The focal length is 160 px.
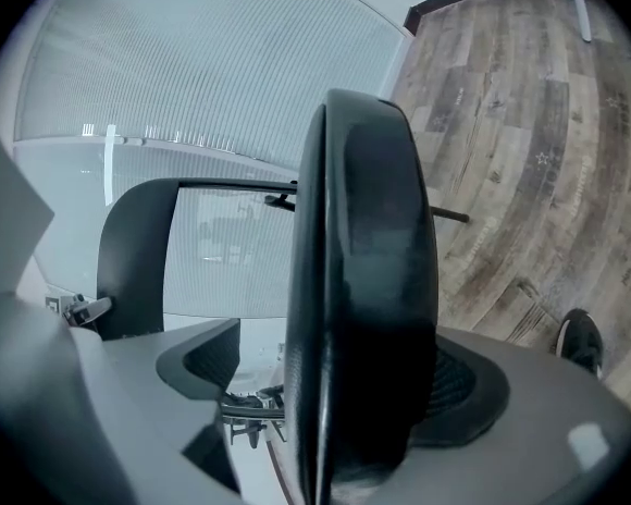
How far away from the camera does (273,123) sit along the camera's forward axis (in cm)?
61.9

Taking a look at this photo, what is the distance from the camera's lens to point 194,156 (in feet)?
1.94

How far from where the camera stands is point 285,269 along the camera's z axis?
113.1cm

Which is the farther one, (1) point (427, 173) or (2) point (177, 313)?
(2) point (177, 313)

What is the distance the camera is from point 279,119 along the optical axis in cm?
61.4

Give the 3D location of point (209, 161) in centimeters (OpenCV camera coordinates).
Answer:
(-49.9, -41.5, 63.3)

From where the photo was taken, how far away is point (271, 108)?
577 millimetres

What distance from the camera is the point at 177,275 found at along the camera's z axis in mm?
876

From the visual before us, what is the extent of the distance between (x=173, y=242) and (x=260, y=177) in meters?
0.61

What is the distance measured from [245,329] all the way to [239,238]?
0.91 meters

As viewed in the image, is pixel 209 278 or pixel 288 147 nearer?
pixel 288 147

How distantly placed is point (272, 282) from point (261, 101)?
106.2cm

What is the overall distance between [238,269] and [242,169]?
600mm

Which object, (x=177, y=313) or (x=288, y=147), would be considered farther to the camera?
(x=177, y=313)

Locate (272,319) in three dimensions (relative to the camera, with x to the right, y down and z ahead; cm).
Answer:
(-38.0, 58.9, 138.4)

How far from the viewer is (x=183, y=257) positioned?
32.75 inches

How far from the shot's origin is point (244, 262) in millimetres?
989

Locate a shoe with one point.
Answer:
(574, 344)
